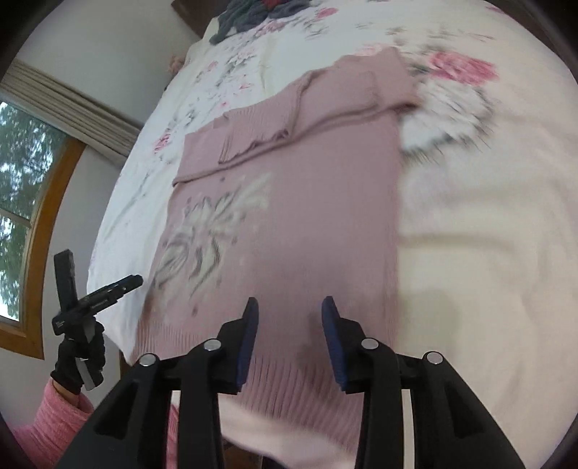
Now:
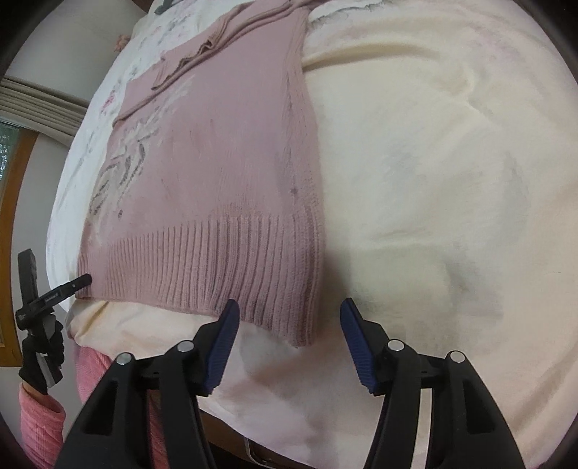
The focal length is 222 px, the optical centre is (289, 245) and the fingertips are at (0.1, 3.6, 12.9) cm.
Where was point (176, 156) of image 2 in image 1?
[262, 292]
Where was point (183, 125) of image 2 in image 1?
[267, 255]
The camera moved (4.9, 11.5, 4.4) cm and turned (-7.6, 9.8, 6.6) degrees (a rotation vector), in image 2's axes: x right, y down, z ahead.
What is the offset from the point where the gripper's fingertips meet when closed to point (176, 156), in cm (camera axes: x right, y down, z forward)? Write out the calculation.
Match in image 1: (262, 292)
Lens distortion: too large to triangulate
Depth ~ 18.9 cm
Right of the camera ~ -11.3 cm
Down from the camera ~ -8.9 cm
Offset = (right, down, depth) - fingertips = (-11.3, -8.9, 18.9) - (0.1, 3.6, 12.9) = (-11.4, -12.5, 6.0) cm
Between the fingers? no
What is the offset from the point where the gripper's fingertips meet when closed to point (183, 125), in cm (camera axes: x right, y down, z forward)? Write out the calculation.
Match in image 1: (267, 255)
Lens distortion: too large to triangulate
Depth ~ 19.5 cm
Right of the camera ~ -11.6 cm
Down from the camera ~ -13.0 cm
Offset = (right, down, depth) - fingertips = (-11.6, -13.0, 19.5) - (0.1, 3.6, 12.9) = (-11.7, -16.6, 6.6) cm
Between the fingers? no
